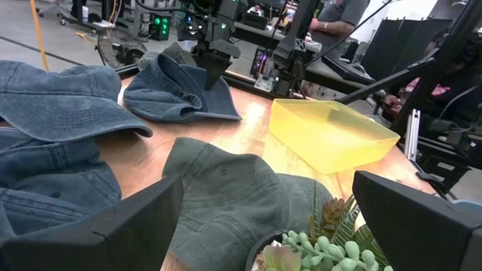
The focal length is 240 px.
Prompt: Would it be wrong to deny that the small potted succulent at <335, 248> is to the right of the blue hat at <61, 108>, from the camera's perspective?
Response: Yes

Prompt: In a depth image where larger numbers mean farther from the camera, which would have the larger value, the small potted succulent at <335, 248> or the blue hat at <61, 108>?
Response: The blue hat

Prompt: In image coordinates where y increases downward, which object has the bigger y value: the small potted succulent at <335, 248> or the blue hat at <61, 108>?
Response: The small potted succulent

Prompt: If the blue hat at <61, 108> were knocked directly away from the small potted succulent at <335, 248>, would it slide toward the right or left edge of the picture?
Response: Left

